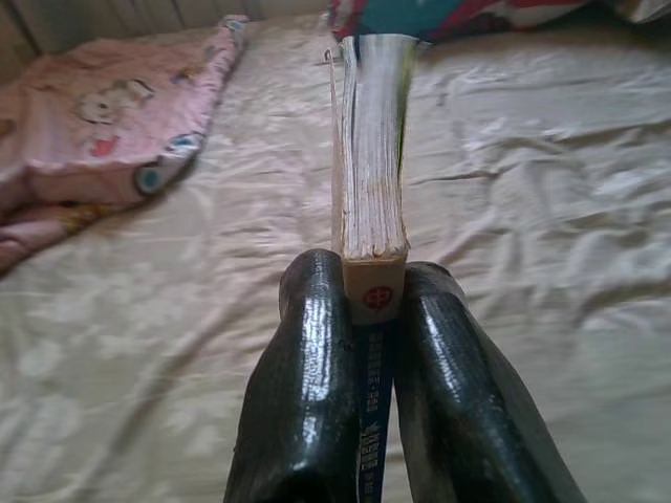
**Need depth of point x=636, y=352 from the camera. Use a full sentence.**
The estimated depth of point x=636, y=352 from the camera is 39.7 centimeters.

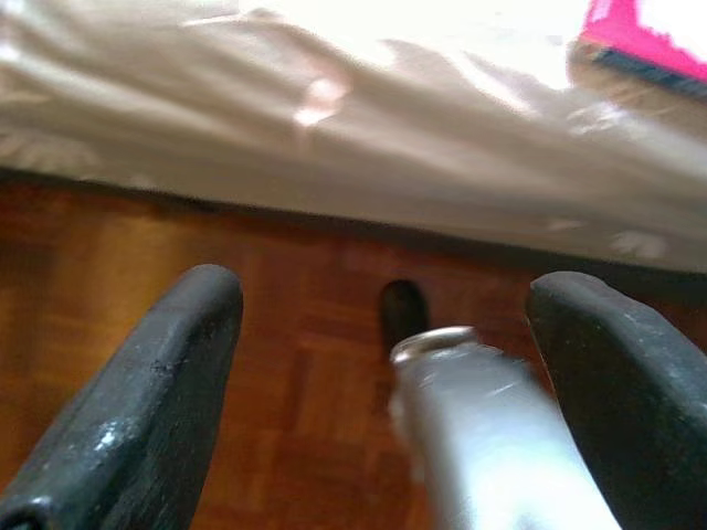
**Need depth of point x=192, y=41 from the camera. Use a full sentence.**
The estimated depth of point x=192, y=41 from the camera is 24.7 centimeters.

